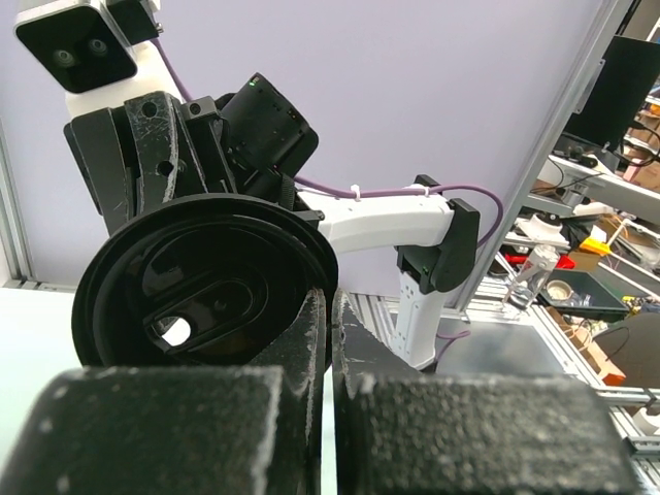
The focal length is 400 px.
the lid at column 207, row 284 camera depth:
0.147 meters
the point at column 623, row 347 camera range:
1.183 meters
the lid at column 207, row 284 → the point at column 266, row 337 length:
0.031 meters
the point at column 224, row 184 distance from the point at column 395, row 171:
0.646 meters
the point at column 389, row 147 → the point at column 623, row 347 length:
0.969 meters
the point at column 395, row 171 vs the point at column 266, row 337 depth delta:
0.685 meters
sensor-to-point at column 224, row 184 distance:
0.239 meters
